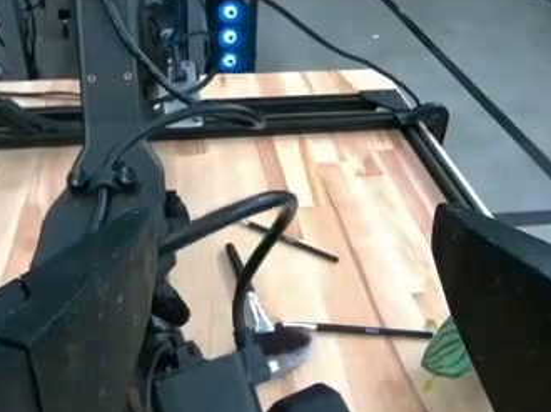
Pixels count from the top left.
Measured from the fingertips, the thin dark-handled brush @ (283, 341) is 385 millimetres away.
